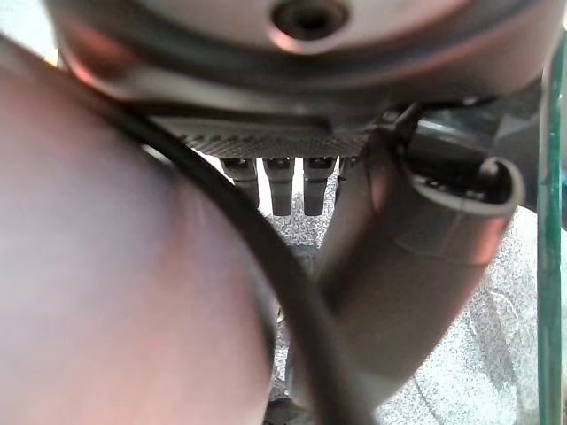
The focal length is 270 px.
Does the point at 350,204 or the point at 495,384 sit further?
the point at 495,384

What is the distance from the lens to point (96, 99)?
2.47 inches

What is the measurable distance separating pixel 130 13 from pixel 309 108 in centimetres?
3.8

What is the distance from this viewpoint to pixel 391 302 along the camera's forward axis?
7.3 cm

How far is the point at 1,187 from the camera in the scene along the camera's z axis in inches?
2.13

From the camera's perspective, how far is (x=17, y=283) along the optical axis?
0.148 ft

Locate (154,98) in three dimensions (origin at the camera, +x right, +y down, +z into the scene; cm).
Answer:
(-3.4, -3.0, 6.4)

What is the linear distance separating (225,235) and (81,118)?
4.2 centimetres

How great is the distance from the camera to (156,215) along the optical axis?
0.064m

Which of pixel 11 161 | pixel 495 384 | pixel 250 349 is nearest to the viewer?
pixel 11 161

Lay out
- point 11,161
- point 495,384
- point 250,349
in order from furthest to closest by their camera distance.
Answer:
point 495,384 → point 250,349 → point 11,161

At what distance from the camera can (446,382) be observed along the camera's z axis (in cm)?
56.7

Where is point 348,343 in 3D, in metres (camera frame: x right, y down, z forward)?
(0.015, 0.036, 0.080)

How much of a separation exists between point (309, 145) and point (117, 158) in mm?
49

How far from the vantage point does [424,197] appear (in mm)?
61

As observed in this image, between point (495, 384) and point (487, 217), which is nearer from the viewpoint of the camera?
point (487, 217)

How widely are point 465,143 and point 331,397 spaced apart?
2.41 inches

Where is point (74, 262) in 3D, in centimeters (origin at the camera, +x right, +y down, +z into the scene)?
(-4.2, 0.7, 5.0)

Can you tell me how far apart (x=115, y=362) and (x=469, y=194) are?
90mm

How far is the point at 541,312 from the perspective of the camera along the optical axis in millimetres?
177

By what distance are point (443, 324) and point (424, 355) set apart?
0.013m

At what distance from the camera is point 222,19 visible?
0.049 m

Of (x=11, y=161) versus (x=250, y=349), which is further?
(x=250, y=349)
